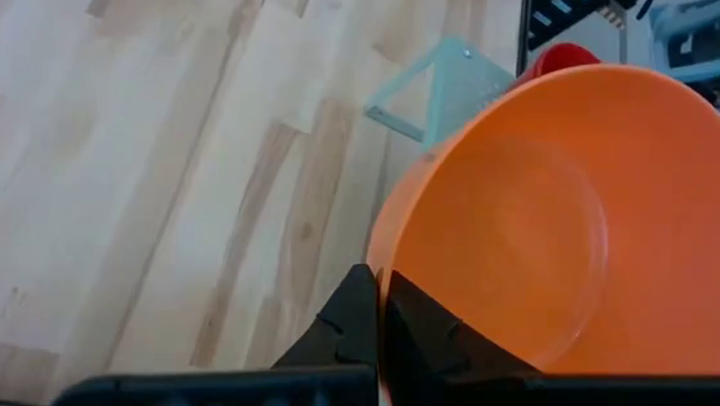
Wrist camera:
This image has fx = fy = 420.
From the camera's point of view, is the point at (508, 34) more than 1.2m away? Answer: No
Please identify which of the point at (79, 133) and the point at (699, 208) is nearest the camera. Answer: The point at (699, 208)
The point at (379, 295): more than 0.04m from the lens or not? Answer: Yes
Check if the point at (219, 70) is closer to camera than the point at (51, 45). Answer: No
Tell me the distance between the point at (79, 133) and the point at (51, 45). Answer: 0.068m
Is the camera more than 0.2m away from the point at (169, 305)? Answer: Yes
